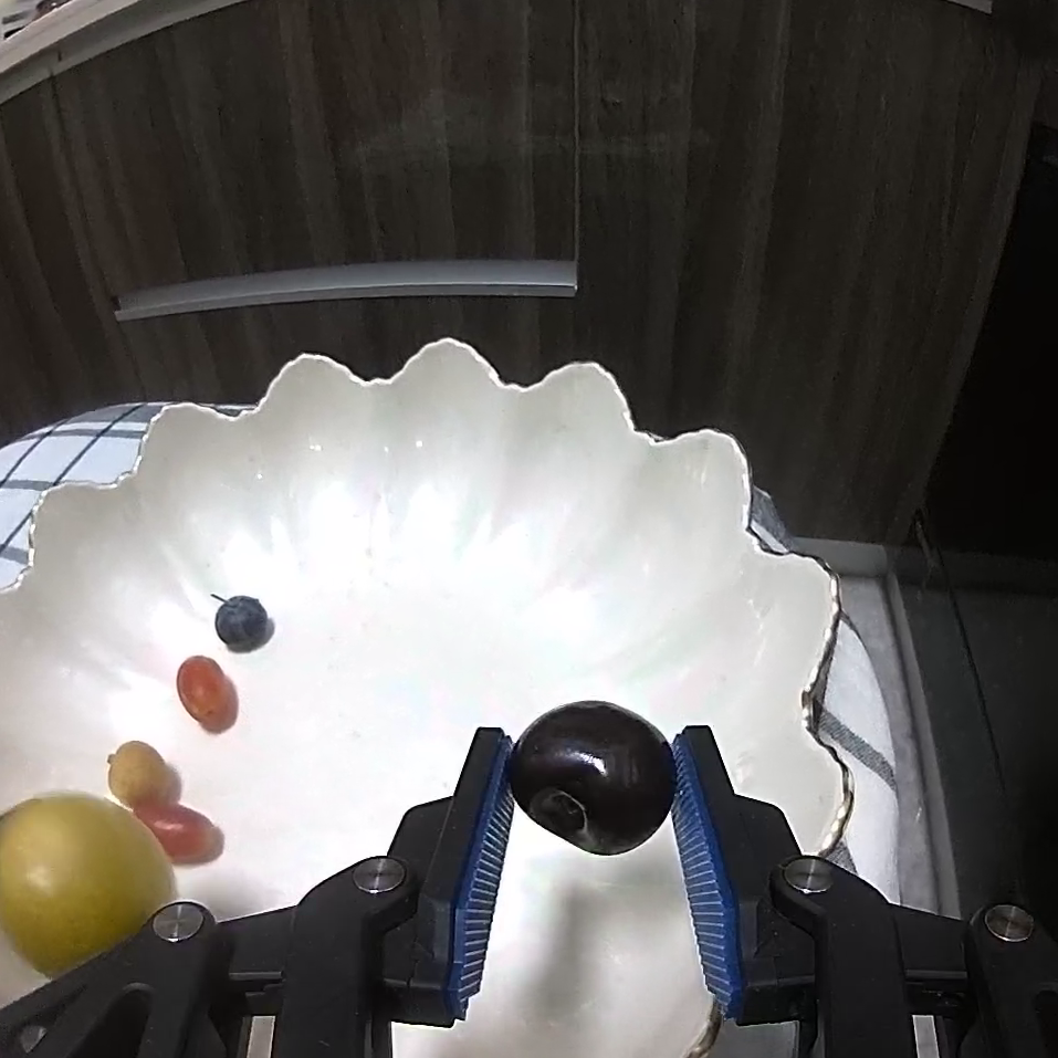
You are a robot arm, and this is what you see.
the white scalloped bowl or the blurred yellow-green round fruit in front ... blurred yellow-green round fruit
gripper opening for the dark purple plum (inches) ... 1.1
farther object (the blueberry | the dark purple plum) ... blueberry
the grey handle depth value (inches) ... 25.2
